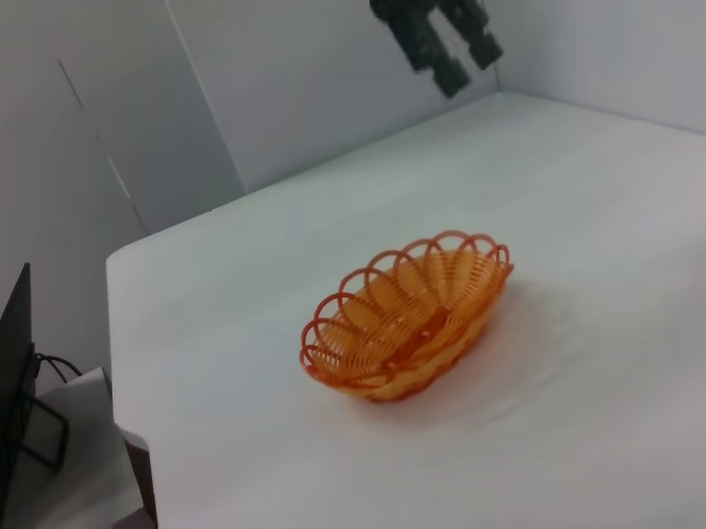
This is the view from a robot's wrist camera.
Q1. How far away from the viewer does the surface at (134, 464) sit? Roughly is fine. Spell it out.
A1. Eighty-two centimetres.

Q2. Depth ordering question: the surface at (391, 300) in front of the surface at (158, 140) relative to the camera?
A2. Yes.

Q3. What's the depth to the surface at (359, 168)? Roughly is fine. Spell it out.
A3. Eighty-seven centimetres.

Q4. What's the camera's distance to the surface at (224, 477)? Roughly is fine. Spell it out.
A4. Forty-three centimetres.

